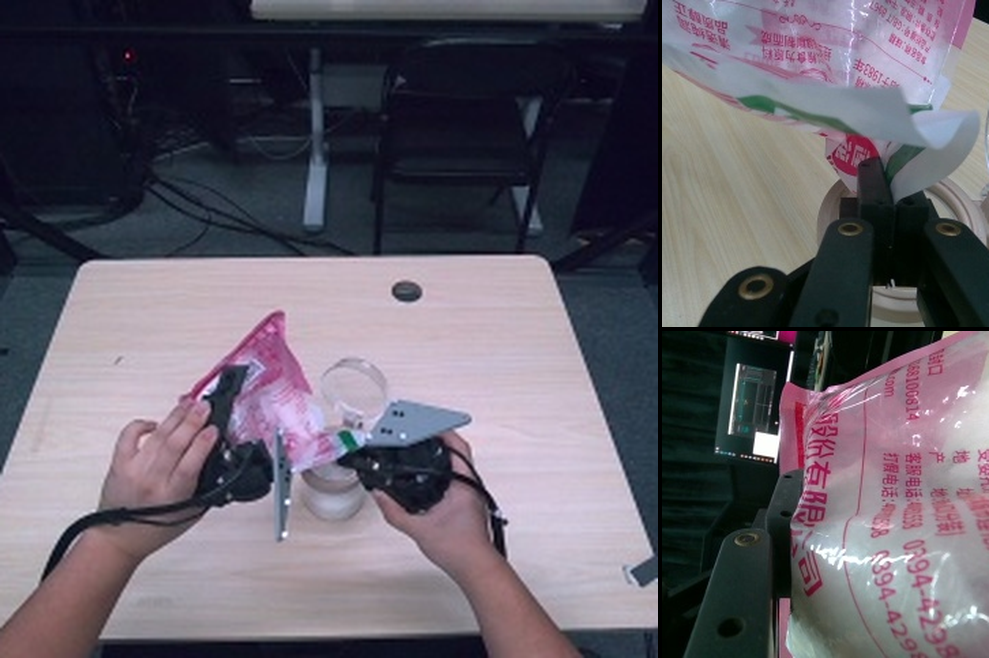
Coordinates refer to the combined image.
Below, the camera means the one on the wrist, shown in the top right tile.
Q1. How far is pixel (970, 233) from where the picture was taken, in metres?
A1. Approximately 0.070 m

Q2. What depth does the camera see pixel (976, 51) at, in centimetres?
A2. Approximately 42.4 cm

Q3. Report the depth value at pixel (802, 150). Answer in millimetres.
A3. Approximately 304 mm

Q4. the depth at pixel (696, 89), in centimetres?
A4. Approximately 38.8 cm

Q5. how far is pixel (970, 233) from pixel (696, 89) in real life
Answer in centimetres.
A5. Approximately 38.9 cm

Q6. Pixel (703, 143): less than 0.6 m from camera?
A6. Yep

